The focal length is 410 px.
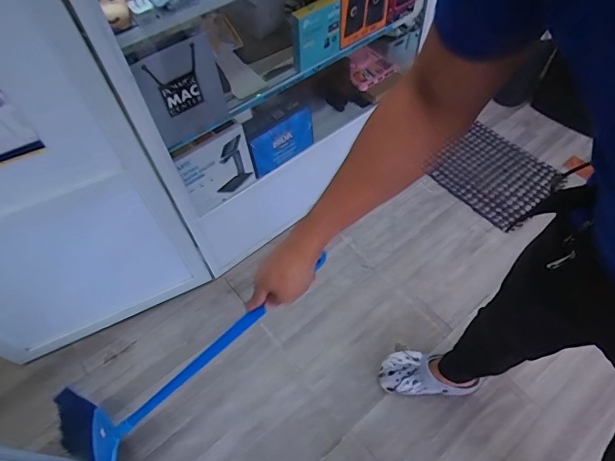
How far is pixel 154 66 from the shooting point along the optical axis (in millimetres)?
759

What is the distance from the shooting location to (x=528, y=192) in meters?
1.480

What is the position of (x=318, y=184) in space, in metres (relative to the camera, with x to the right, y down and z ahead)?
(0.040, -0.160, 1.422)

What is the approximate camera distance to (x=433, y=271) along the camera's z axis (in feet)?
4.386

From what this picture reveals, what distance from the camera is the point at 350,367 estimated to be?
3.850 ft

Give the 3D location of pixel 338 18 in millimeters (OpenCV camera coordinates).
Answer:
(76, -510, 986)

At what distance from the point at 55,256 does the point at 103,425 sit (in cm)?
40.3

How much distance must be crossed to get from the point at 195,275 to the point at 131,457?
0.493 m

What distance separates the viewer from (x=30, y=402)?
1.105 metres

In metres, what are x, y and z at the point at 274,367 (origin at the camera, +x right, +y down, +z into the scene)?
(-0.095, 0.390, 1.179)

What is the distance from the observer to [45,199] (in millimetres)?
827

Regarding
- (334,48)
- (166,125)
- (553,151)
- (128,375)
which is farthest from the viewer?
(553,151)

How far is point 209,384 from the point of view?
1.144m

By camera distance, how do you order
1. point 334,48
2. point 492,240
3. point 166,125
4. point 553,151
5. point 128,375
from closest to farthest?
point 166,125 → point 334,48 → point 128,375 → point 492,240 → point 553,151

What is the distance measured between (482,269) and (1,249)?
1.295 metres

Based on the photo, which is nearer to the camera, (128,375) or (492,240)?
(128,375)

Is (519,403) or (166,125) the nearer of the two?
(166,125)

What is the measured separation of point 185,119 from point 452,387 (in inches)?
37.71

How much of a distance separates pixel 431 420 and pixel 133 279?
0.898m

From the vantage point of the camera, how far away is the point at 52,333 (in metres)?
1.129

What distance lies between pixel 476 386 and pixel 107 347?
3.446ft

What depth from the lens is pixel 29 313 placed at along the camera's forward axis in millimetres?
1029

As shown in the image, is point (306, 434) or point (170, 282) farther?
point (170, 282)
